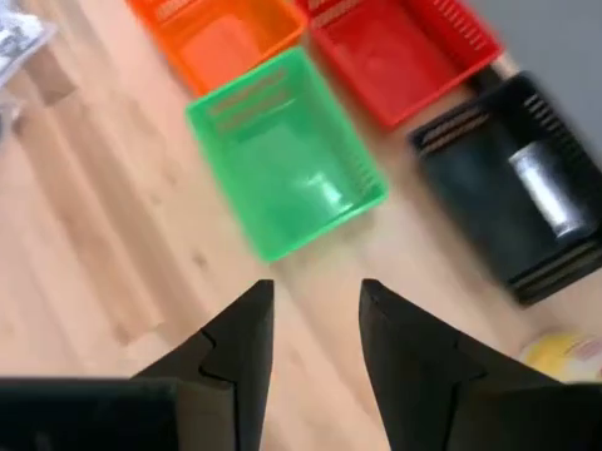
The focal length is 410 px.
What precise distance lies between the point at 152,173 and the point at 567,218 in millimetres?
373

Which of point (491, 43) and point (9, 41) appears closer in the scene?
point (491, 43)

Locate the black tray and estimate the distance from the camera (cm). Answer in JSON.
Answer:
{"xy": [517, 214], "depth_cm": 36.2}

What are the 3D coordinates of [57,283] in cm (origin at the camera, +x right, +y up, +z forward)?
(-23.4, -5.6, 37.6)

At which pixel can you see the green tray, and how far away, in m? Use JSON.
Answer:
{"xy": [285, 158], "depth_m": 0.385}

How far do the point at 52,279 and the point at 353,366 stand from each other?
0.960ft

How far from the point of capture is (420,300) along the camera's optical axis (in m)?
0.355

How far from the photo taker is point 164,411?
35 mm

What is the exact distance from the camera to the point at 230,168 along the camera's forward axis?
15.16 inches

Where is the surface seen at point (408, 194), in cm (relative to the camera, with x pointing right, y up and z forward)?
(9.6, 2.8, 37.4)

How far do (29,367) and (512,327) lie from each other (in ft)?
1.409

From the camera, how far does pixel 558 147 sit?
34.0cm

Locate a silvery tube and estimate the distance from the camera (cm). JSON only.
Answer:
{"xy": [541, 188], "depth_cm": 35.7}

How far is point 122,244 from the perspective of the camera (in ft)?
1.247

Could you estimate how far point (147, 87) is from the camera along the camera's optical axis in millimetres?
412

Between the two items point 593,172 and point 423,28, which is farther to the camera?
point 423,28

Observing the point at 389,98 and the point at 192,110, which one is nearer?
the point at 192,110

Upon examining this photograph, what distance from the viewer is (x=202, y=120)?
34.9cm

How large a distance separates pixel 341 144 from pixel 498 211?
0.488 feet

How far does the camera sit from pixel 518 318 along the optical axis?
1.136 feet
